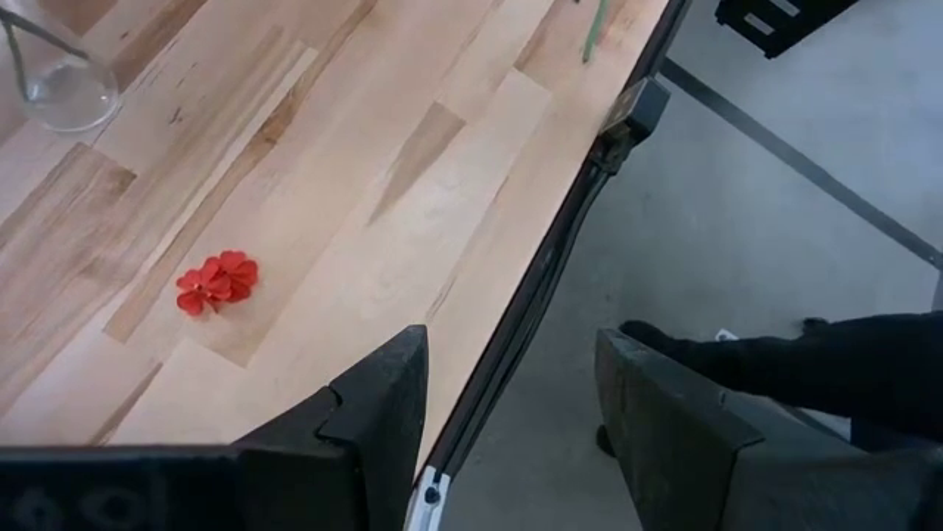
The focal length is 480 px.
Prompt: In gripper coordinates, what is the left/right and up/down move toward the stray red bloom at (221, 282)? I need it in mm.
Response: Aligning the claw with the stray red bloom at (221, 282) in the end effector's frame takes 180 millimetres left and 61 millimetres down.

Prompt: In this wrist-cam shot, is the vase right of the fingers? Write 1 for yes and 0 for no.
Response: 0

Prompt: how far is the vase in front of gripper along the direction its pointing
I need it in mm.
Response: The remaining forward travel before the fingers are even with the vase is 249 millimetres.

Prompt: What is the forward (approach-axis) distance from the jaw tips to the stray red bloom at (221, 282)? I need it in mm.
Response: The approach-axis offset between the TCP and the stray red bloom at (221, 282) is 198 millimetres.

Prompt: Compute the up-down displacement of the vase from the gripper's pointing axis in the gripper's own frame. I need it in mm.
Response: Looking through the wrist camera, the vertical separation between the gripper's forward line and the vase is 63 millimetres up.

